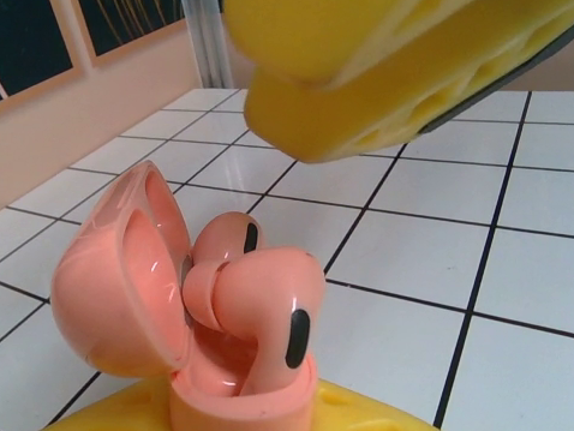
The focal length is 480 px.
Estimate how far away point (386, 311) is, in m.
0.31
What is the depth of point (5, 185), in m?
0.56
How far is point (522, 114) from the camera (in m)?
0.51
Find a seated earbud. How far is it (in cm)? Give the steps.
Location: (263, 295)
Edge pixels: (247, 255), (274, 390)
Apparent span = √((274 − 247)² + (390 − 255)²) = 138 px
Physical span ≈ 2.0 cm
Depth = focal length × physical span / apparent span = 480 × 2.0 / 138 = 7.0 cm
